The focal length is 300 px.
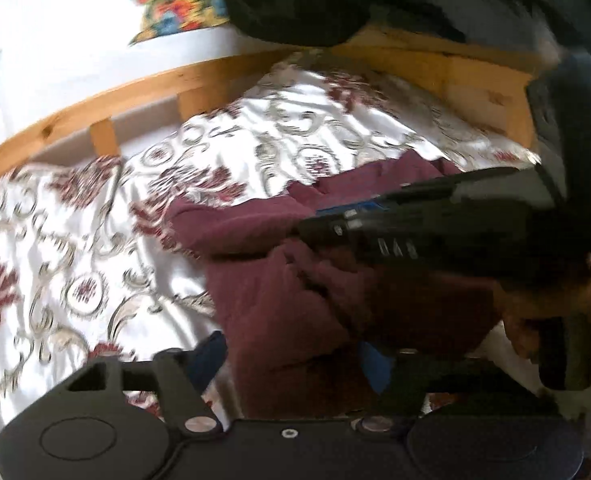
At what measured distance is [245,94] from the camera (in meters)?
0.55

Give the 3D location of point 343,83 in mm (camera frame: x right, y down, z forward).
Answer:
(86, -282, 486)

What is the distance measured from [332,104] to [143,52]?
41.7 cm

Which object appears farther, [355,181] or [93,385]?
[355,181]

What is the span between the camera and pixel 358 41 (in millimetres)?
564

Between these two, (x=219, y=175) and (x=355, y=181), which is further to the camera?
(x=219, y=175)

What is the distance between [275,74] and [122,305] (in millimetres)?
490

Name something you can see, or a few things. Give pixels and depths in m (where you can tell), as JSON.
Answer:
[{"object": "maroon garment", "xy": [270, 277]}, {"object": "floral bedcover", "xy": [64, 244], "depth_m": 0.334}]

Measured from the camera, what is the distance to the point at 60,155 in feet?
1.44

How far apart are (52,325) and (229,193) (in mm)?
273

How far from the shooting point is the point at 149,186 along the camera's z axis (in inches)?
15.52

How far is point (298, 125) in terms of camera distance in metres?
0.46

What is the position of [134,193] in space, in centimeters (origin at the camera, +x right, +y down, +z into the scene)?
(-22.9, -7.0, 38.4)

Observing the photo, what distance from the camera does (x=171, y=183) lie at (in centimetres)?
39.2

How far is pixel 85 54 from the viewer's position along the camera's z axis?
414mm

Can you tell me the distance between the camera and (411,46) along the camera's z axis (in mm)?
470

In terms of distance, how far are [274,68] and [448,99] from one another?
1.134ft

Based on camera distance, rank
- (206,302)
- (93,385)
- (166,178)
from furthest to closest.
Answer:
(166,178)
(206,302)
(93,385)
